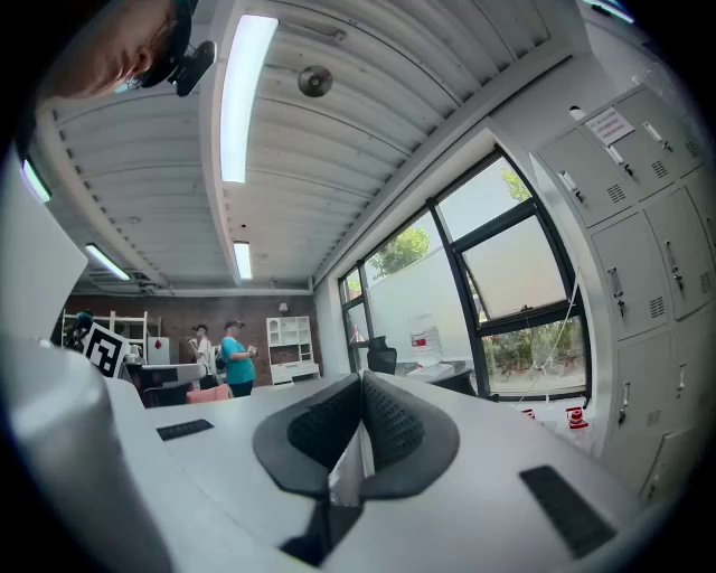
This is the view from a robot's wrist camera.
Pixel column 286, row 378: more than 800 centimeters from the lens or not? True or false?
false
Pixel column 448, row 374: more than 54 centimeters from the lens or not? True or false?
true
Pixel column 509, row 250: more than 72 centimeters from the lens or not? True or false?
true
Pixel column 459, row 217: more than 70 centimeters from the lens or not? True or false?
true
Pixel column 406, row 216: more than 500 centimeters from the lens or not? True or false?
false
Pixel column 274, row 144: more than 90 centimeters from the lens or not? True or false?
true
